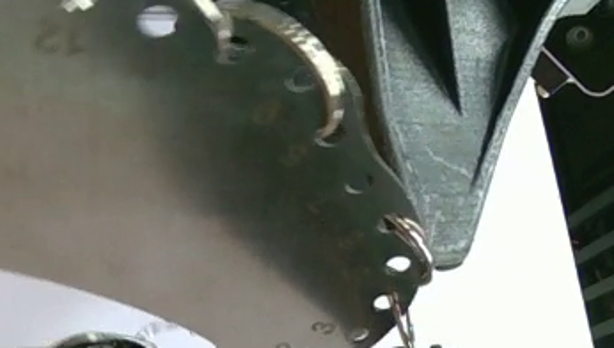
> The surface at (556, 244) farther than the surface at (364, 329) by? [centimetres] Digits only.
86.6
> The surface at (575, 315) farther than the surface at (476, 50) by? [centimetres] Digits only.
81.0
> The surface at (497, 281) farther than the surface at (442, 166) by? [centimetres] Digits only.
82.7
> If you stretched a string from the surface at (364, 329) straight to the surface at (476, 50), how long would it be? [centimetres] Digits only.
6.4
> From the camera, how far is the surface at (510, 293)? [centimetres] Digits only.
96.3
> Kindly provide the distance between the surface at (575, 315) and the surface at (442, 166). [centimetres] Digits only.
91.7
